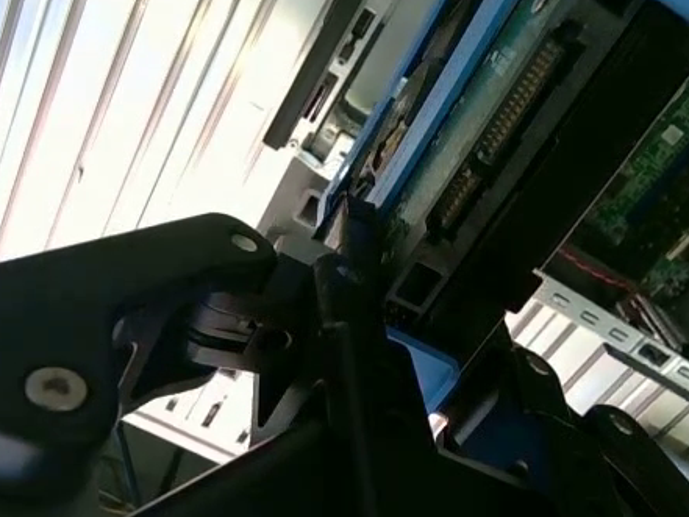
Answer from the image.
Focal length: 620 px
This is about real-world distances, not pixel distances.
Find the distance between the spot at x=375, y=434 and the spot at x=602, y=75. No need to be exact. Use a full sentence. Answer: The real-world distance between the spot at x=375, y=434 and the spot at x=602, y=75 is approximately 0.07 m.
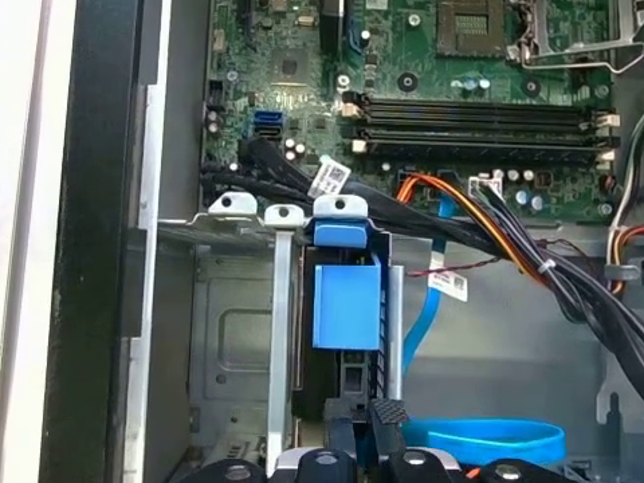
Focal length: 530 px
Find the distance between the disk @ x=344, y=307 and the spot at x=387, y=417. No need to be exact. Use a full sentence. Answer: The real-world distance between the disk @ x=344, y=307 and the spot at x=387, y=417 is approximately 0.04 m.
